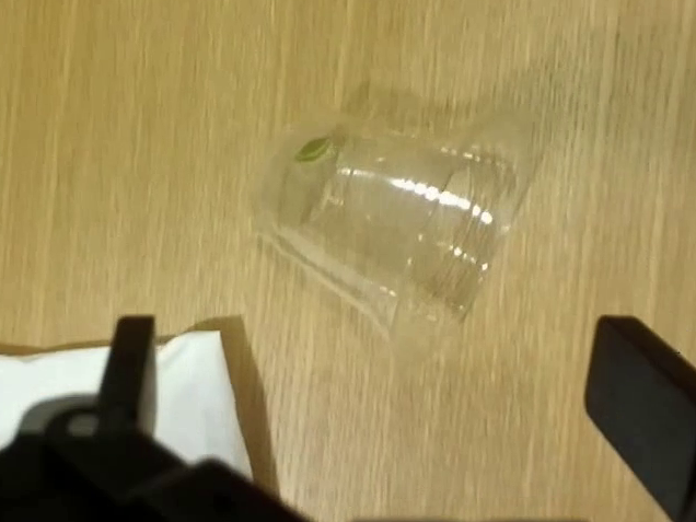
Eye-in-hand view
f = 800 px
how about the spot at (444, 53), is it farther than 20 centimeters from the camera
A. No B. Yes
B. Yes
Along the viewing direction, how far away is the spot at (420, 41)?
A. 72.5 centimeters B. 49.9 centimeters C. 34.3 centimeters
C. 34.3 centimeters
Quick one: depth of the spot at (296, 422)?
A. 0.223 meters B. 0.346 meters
B. 0.346 meters
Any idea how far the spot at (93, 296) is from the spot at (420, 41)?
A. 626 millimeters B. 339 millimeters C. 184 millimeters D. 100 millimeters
C. 184 millimeters
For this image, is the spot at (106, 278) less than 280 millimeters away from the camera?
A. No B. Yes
A. No
